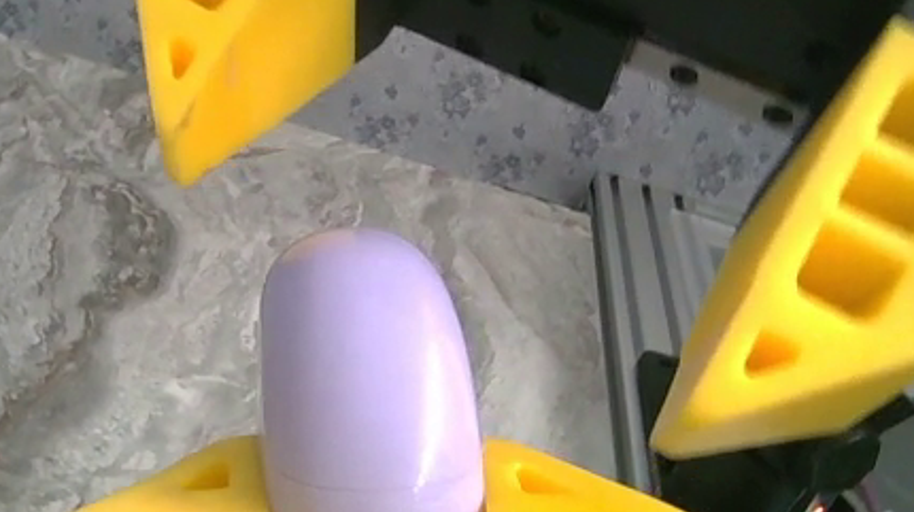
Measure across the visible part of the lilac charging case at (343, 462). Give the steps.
Actual span ~ 1.9 cm
Edges: (264, 468), (481, 452)
Span in pixels = sqrt((481 - 264)**2 + (468 - 452)**2) = 218 px
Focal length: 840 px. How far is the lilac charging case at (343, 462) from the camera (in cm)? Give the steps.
Distance = focal length * actual span / span in pixels = 840 * 1.9 / 218 = 7.3 cm
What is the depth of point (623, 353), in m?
0.560
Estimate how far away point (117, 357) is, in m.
0.454
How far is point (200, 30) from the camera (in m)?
0.134
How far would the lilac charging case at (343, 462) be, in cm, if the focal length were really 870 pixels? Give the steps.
Distance = focal length * actual span / span in pixels = 870 * 1.9 / 218 = 7.6 cm
